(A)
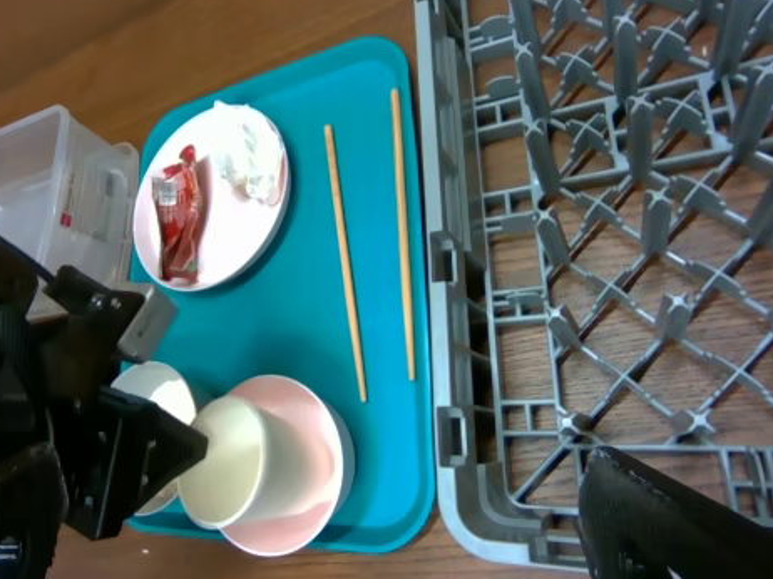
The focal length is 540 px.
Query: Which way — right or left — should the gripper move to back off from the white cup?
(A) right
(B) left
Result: A
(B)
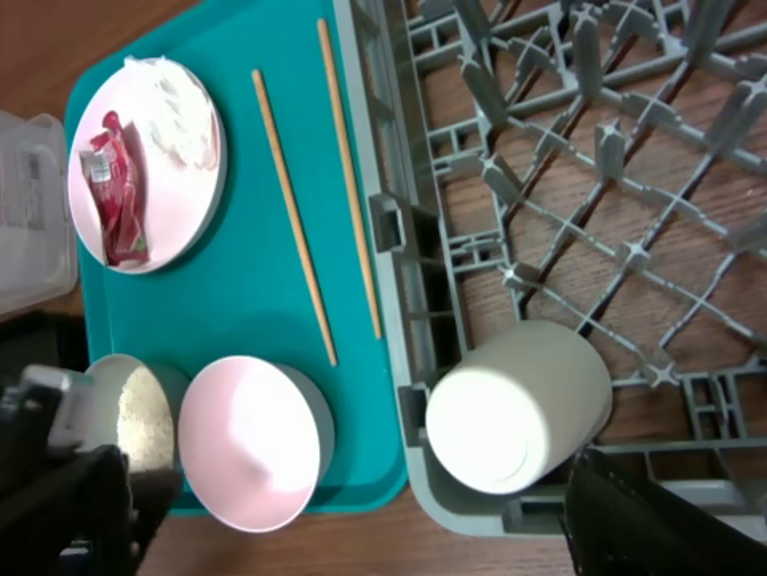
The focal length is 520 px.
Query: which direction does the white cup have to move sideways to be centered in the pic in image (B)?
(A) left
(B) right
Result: A
